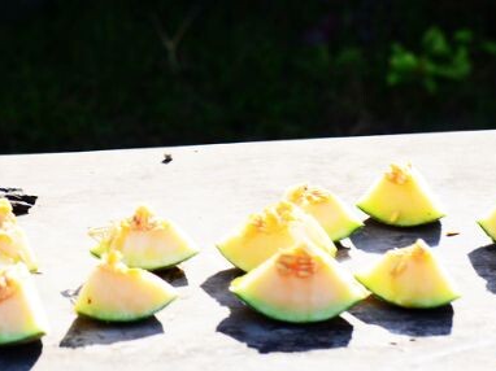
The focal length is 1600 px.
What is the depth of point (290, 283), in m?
3.051
